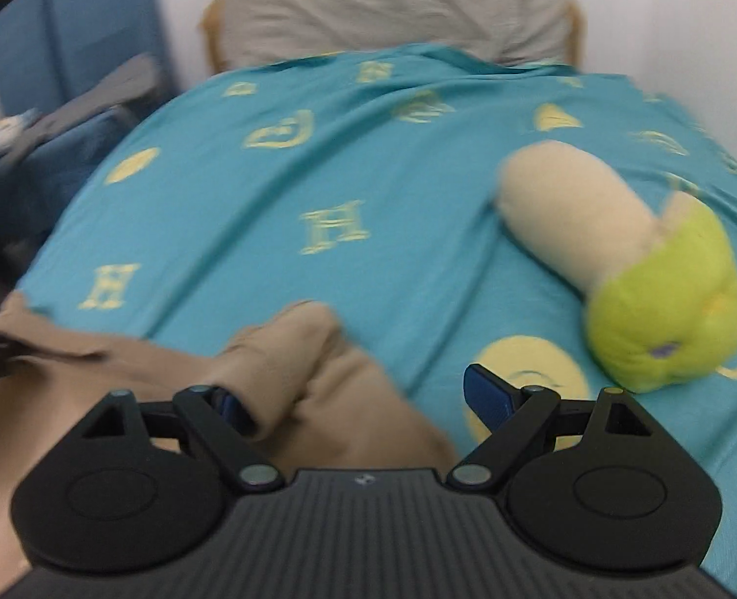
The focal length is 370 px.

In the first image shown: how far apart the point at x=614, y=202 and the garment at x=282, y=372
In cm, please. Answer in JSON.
{"answer_cm": 18.6}
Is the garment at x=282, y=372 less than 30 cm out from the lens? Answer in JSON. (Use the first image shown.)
{"answer": true}
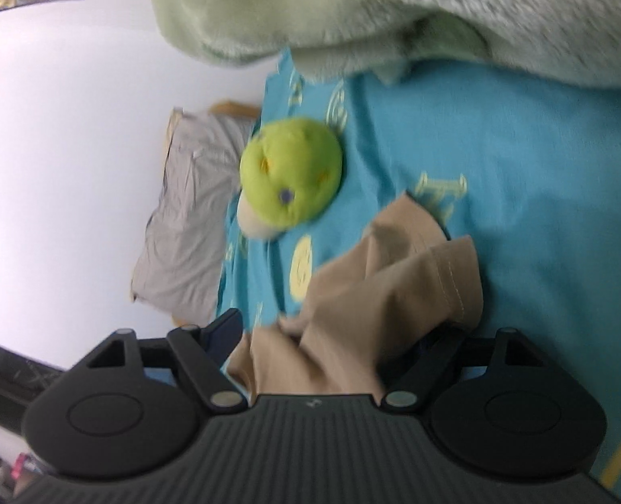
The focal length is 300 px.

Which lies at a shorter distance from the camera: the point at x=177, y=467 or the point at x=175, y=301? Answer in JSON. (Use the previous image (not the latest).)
{"answer": "point at x=177, y=467"}
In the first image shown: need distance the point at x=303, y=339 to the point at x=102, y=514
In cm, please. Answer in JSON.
{"answer_cm": 10.4}
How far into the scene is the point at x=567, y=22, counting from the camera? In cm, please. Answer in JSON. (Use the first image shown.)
{"answer_cm": 45.9}
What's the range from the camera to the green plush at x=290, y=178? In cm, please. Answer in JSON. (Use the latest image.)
{"answer_cm": 27.3}
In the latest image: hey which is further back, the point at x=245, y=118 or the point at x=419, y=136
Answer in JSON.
{"answer": "point at x=245, y=118"}
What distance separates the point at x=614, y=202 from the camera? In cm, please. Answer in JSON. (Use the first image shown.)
{"answer_cm": 16.2}
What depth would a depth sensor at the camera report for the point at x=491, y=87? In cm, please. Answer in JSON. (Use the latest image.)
{"answer_cm": 12.0}
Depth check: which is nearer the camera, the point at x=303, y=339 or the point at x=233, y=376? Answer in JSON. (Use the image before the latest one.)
{"answer": "point at x=233, y=376"}
